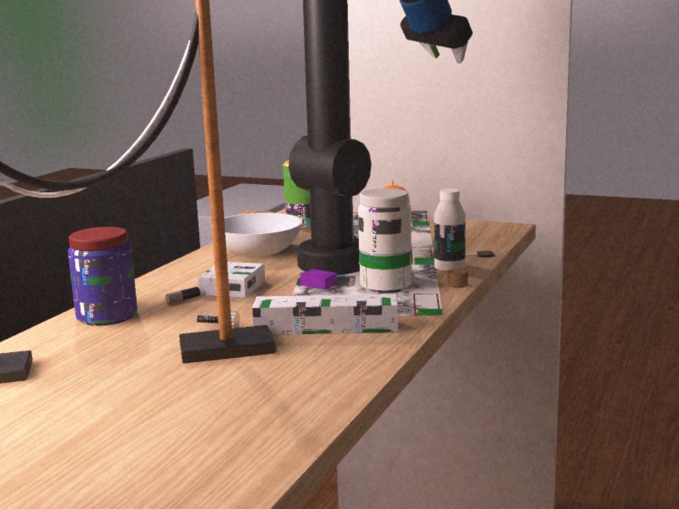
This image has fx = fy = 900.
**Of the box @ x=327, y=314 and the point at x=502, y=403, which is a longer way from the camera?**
The more distant is the point at x=502, y=403.

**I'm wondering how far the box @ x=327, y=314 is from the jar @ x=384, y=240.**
Around 0.18 metres.

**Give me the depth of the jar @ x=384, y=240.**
I'd estimate 1.27 metres.

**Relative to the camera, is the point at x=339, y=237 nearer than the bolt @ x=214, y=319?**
no

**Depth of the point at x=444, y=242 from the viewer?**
The point at x=444, y=242 sits about 1.38 metres away.

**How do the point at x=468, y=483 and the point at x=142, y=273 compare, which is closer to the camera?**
The point at x=142, y=273 is nearer the lens.

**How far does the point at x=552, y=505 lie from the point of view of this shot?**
About 2.04 metres.

